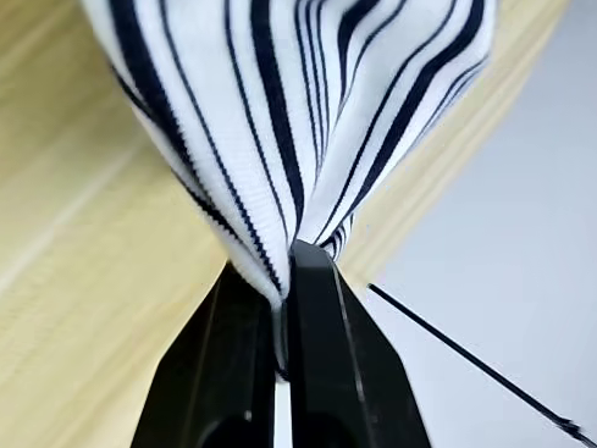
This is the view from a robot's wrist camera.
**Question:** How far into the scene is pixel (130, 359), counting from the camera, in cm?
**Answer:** 21.1 cm

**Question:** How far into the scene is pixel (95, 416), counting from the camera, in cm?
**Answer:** 21.8 cm

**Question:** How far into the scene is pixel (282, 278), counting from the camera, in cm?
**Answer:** 7.0 cm

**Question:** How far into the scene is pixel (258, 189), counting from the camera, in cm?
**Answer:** 6.6 cm

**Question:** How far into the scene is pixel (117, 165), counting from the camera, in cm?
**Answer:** 13.2 cm

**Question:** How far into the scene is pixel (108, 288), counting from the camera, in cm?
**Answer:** 16.3 cm

